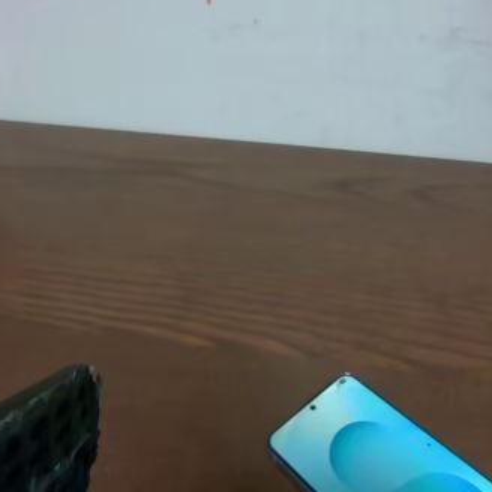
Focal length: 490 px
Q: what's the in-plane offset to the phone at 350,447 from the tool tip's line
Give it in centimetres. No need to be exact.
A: right: 2 cm / down: 15 cm
